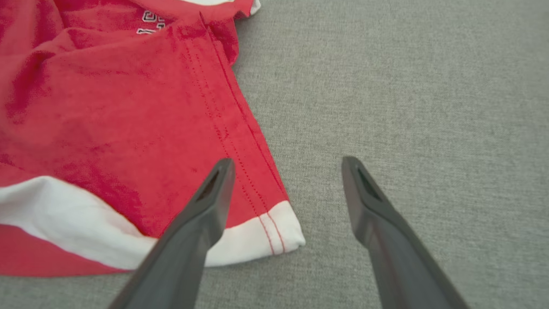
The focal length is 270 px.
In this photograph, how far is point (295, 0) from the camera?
233 mm

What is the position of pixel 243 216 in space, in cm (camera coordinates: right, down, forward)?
(-1.6, 3.1, 13.7)

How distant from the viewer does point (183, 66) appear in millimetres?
165

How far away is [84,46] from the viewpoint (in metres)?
0.170

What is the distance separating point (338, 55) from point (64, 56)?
17.3cm

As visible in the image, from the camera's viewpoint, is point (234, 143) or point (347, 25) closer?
point (234, 143)

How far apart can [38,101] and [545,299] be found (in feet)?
0.887

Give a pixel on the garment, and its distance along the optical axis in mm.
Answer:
(64,112), 141 mm

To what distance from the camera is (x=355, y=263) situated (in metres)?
0.129

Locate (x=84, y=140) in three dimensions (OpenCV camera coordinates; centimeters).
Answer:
(-10.1, -0.7, 14.1)

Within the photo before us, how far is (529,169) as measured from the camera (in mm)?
143

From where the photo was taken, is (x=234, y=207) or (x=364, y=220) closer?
(x=364, y=220)

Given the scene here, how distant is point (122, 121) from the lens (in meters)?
0.148

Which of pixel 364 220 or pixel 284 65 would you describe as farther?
pixel 284 65

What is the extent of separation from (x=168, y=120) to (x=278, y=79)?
0.077 m

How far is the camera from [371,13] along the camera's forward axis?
0.711 ft

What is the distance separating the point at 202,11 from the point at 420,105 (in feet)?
0.509

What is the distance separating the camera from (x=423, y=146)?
15.3 cm
